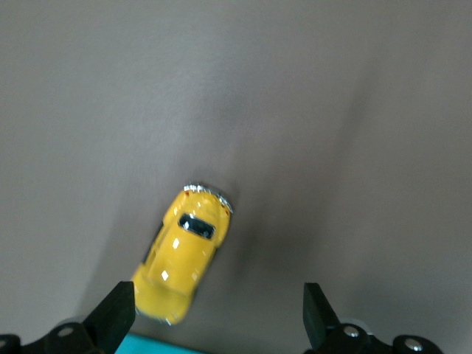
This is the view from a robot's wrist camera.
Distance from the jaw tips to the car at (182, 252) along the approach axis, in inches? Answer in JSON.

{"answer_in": 0.6}

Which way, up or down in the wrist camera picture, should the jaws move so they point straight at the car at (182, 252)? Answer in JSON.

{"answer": "up"}

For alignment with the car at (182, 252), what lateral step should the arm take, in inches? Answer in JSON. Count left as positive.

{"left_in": 1.0}

